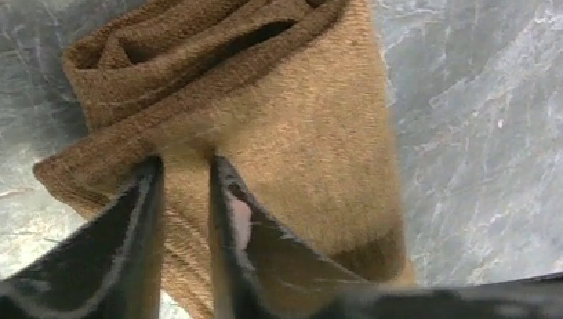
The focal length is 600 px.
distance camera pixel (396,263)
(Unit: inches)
9.3
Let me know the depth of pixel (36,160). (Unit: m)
0.143
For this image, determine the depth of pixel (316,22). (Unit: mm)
138
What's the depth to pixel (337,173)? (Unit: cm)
17.8
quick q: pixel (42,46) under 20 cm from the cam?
Yes.
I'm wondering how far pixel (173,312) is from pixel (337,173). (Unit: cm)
7.9
